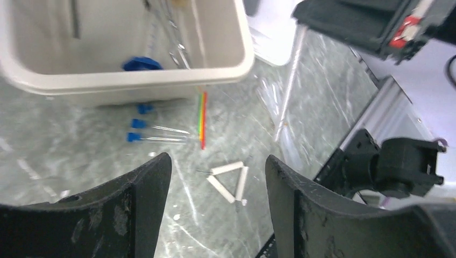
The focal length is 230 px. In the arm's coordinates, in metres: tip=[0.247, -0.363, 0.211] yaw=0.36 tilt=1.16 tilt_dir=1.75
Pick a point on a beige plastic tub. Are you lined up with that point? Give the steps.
Beige plastic tub: pixel (56, 64)
Going straight down, the gripper lands at: (168, 172)
Offset right in the image: about -0.140 m
Offset up in the image: about 0.108 m
Image right, in the arm's axes = (cos(yaw), sin(yaw)) = (cos(0.36), sin(0.36)) = (0.936, 0.352)
Image up, in the arm's axes = (-sin(yaw), cos(yaw)) = (-0.352, 0.936)
Move = offset right * image right + offset up * image up = -0.140 * (0.936, 0.352) + 0.108 * (-0.352, 0.936) = (-0.169, 0.052) m
Target = tip + move = (0.247, -0.363) + (-0.169, 0.052) = (0.078, -0.311) m
Length of the move = sqrt((-0.169)^2 + 0.052^2) = 0.177 m
Lined up (within 0.02 m)? 0.177 >= 0.02, so no
